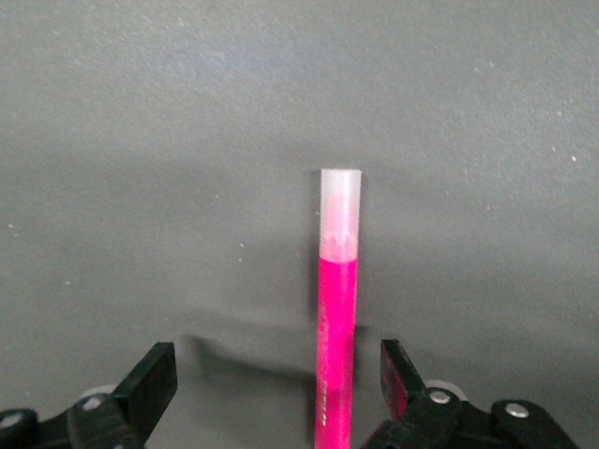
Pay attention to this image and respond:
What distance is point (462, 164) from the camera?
143 mm

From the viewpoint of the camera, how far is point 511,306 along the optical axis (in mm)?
153

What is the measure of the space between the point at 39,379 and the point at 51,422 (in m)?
0.082

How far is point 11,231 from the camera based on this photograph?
0.511 feet

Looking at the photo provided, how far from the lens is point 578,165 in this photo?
0.463ft

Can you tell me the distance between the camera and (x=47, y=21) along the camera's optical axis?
139 mm

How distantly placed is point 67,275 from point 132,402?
0.074 meters

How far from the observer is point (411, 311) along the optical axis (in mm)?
155

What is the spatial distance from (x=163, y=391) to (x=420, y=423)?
0.318 feet

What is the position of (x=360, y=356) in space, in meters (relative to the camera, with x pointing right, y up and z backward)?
(0.026, -0.057, -0.161)

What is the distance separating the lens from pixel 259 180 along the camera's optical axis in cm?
14.7

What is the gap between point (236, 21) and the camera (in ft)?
0.446

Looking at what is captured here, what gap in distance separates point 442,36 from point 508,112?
39 millimetres

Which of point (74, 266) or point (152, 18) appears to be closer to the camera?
point (152, 18)

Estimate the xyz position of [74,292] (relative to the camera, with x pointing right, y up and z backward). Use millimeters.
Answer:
(-102, -28, -160)

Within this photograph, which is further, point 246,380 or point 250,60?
point 246,380

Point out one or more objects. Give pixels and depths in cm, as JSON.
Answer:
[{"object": "pink marker", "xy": [338, 310], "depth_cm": 14.6}]
